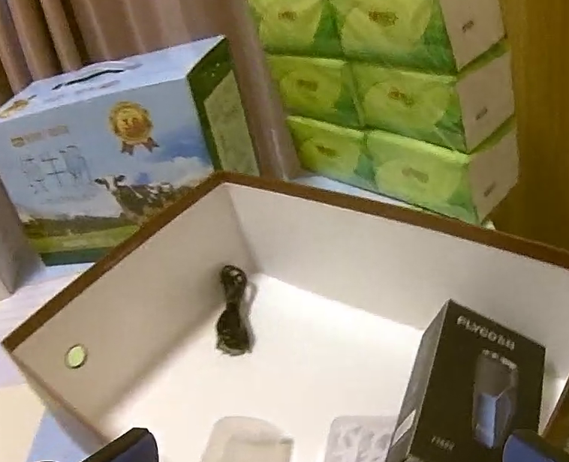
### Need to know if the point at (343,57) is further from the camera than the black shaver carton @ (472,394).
Yes.

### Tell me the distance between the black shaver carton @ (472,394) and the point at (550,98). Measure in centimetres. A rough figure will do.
About 48 centimetres.

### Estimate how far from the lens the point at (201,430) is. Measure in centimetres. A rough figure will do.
About 41 centimetres.

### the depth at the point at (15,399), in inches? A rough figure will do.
About 19 inches.

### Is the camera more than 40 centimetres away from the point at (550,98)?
Yes.

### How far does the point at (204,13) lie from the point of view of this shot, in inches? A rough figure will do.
About 53 inches.

